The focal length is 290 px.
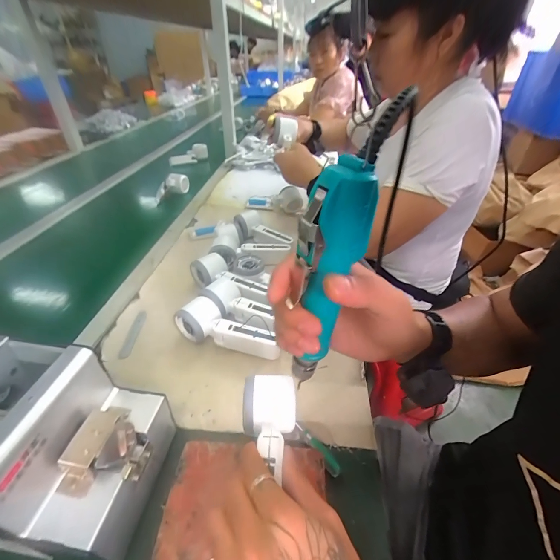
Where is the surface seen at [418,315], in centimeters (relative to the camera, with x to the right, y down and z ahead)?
(13.8, 3.5, 29.0)

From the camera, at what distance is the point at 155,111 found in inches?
81.90

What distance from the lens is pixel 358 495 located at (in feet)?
1.004

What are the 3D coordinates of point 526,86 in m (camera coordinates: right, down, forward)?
(1.384, -1.087, 1.631)

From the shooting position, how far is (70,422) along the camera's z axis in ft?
0.834

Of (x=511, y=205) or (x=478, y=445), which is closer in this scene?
(x=478, y=445)

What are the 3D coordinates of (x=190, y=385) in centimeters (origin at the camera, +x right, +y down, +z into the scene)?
(-12.1, 14.4, 39.5)

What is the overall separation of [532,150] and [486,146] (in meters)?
1.680

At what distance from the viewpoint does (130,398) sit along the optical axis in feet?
0.970

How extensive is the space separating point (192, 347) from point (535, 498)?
408 mm

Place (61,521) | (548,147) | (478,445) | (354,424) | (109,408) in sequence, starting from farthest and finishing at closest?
(548,147)
(478,445)
(354,424)
(109,408)
(61,521)

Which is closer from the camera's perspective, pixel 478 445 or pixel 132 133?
pixel 478 445

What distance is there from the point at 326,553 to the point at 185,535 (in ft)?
0.429

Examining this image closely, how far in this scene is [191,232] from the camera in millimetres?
715

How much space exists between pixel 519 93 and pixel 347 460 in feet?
7.334

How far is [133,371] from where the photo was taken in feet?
1.335

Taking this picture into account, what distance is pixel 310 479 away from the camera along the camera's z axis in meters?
0.278

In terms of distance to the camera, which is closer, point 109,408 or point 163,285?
point 109,408

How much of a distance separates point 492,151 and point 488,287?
1.387 meters

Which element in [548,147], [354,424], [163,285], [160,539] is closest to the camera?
[160,539]

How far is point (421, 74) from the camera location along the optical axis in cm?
49.5

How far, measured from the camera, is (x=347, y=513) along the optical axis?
0.290 m

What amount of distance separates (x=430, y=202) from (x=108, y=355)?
579 millimetres
